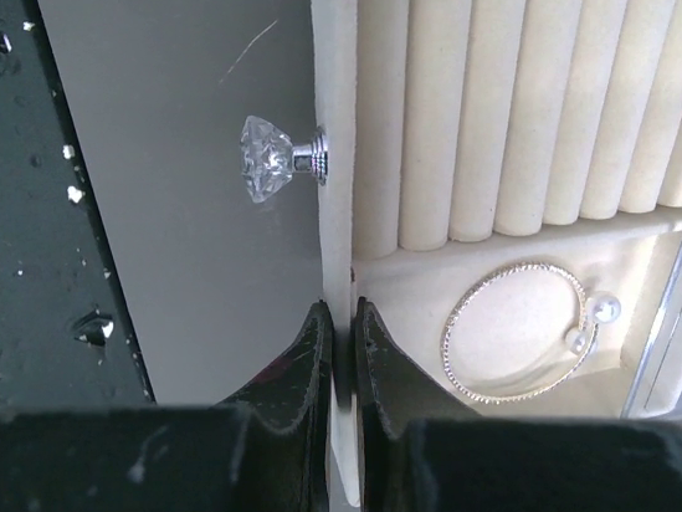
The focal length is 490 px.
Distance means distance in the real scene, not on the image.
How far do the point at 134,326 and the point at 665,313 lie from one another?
24.4cm

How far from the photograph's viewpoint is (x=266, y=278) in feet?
0.774

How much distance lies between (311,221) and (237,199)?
35mm

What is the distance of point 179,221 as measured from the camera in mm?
213

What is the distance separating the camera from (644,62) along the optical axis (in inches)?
6.77

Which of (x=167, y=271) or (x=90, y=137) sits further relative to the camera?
(x=167, y=271)

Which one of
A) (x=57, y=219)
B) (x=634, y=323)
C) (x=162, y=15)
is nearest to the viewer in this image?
(x=162, y=15)

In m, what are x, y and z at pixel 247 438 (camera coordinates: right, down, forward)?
(-0.006, 0.012, 0.033)

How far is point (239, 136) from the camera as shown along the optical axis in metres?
0.200

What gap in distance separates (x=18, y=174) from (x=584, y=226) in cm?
22.4

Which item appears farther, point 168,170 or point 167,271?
point 167,271

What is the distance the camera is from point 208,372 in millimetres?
256

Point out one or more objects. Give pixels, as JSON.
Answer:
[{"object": "crystal knob", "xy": [267, 158]}, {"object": "silver hoop", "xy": [577, 338]}]

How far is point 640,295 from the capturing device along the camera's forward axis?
21.6 cm

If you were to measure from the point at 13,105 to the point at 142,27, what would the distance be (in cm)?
5.4

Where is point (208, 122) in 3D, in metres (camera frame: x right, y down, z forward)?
(-0.053, -0.053, 0.195)

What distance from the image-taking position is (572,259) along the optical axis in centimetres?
19.9

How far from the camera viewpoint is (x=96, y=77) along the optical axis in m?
0.180
